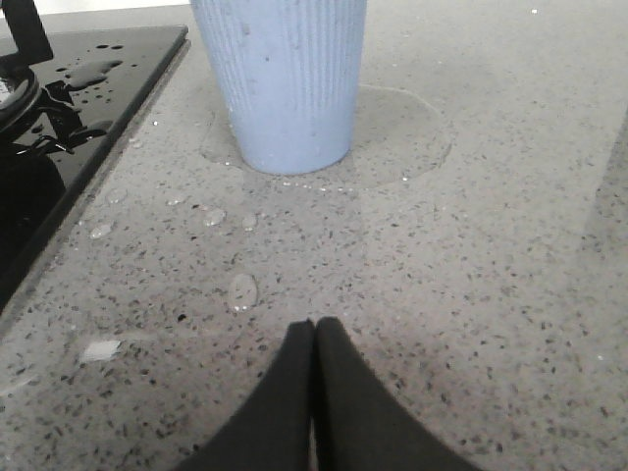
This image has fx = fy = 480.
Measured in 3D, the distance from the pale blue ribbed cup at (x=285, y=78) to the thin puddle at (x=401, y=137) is 8 centimeters.
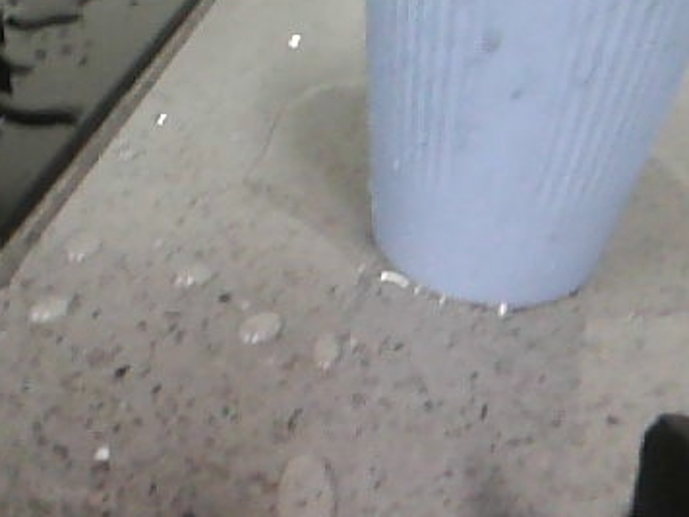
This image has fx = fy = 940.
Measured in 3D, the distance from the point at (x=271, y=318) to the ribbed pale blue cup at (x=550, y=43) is 8 centimeters.
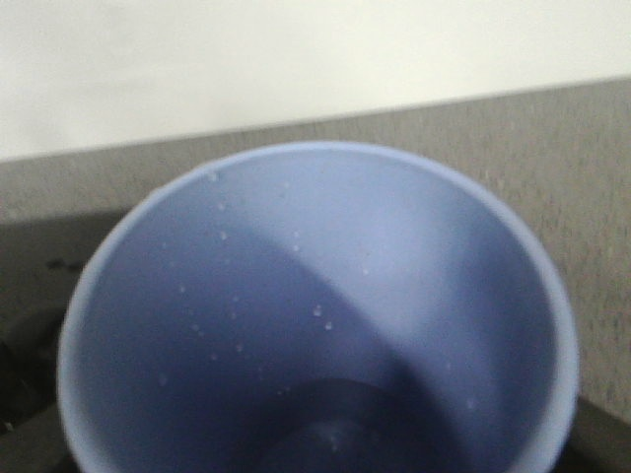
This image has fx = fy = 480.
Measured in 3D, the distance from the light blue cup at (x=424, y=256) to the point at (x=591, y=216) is 21 centimeters.
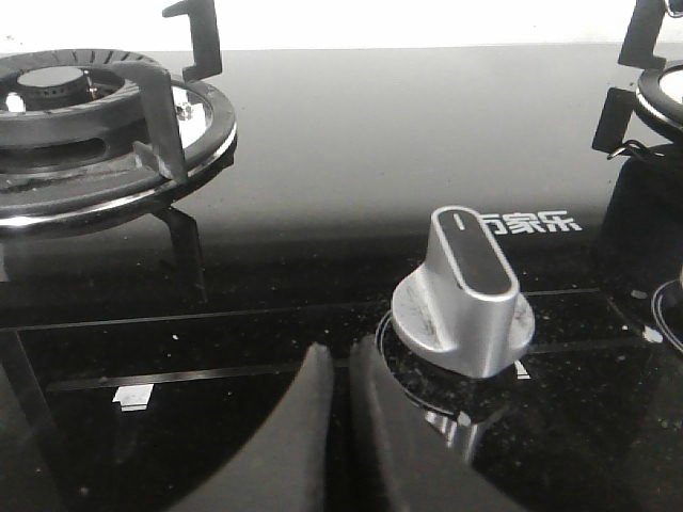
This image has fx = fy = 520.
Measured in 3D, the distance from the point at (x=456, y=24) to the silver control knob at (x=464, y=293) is 52 centimeters.
